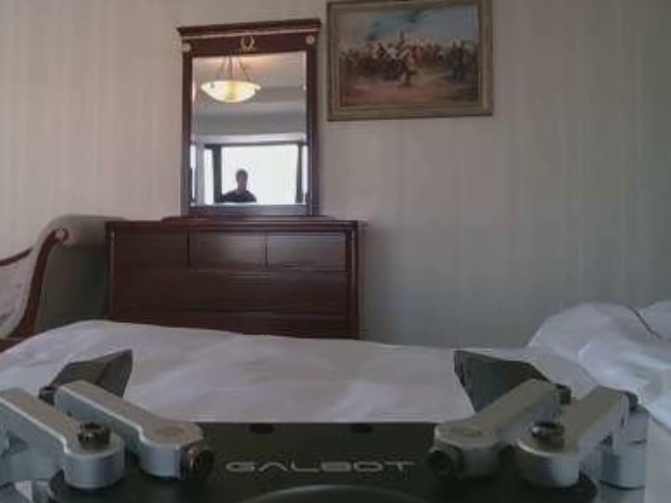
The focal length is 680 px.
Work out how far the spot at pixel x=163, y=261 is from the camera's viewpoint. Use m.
3.01
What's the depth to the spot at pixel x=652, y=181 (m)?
3.24
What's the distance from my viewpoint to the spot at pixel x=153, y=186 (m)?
3.48
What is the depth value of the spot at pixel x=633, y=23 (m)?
3.22
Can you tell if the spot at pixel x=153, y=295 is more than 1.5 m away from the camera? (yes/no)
yes
